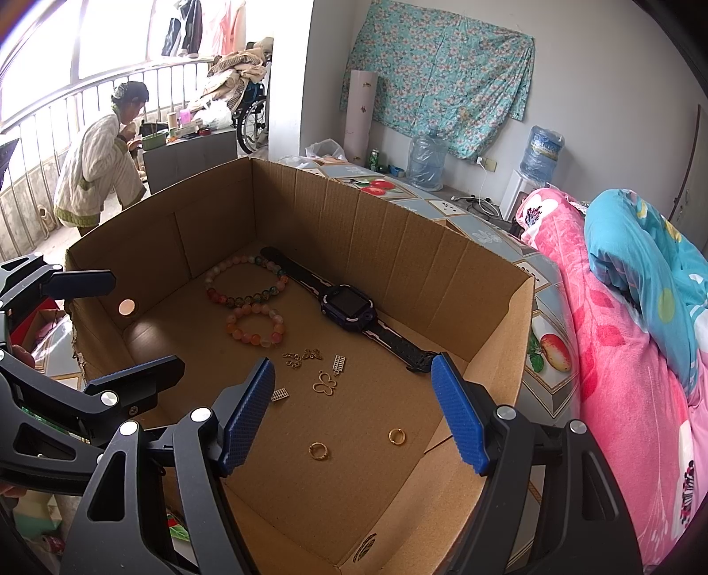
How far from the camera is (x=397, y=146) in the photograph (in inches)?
78.22

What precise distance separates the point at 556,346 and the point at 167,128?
2098 mm

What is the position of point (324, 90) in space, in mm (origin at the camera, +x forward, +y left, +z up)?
(1608, 197, 1496)

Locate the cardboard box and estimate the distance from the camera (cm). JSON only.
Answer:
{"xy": [494, 310], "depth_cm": 20.9}

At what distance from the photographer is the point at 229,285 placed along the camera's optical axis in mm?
291

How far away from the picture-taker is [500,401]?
0.10m

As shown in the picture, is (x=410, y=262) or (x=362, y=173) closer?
(x=410, y=262)

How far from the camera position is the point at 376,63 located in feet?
5.17

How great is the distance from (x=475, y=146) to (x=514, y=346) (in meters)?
2.08

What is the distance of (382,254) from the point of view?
0.828 feet

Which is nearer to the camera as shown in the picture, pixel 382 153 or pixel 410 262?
pixel 410 262

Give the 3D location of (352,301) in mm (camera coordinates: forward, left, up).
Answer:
(276, -2, -8)

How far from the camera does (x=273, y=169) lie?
0.897ft

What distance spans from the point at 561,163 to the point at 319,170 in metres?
1.96

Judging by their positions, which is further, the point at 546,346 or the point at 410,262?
the point at 546,346

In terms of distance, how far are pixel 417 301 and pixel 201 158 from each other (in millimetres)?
1574

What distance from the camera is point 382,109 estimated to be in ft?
5.96

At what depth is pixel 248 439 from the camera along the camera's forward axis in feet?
0.25
